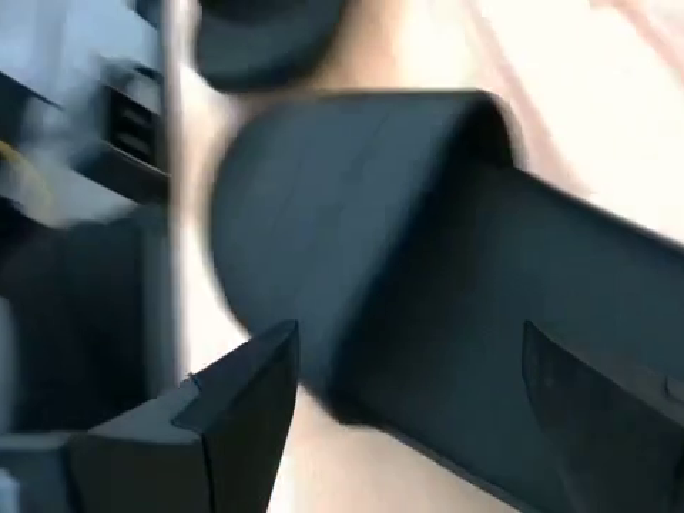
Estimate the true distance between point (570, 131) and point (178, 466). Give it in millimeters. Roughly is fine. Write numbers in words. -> One hundred seventy-three millimetres.
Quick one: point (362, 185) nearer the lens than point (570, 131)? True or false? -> True.
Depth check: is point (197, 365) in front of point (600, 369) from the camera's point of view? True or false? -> False.
